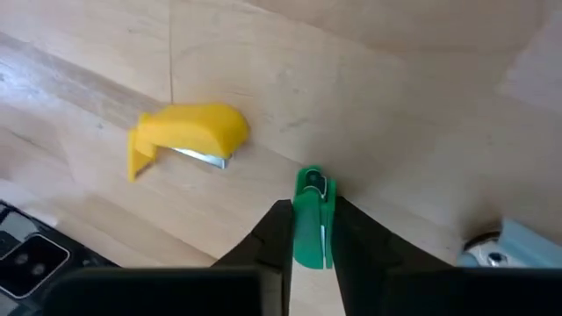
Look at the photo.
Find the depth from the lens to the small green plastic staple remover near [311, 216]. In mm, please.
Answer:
93mm
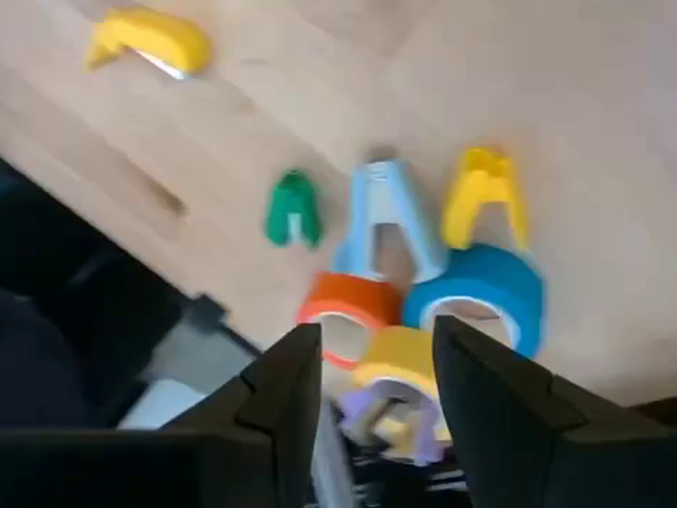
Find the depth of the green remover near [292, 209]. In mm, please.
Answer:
218mm
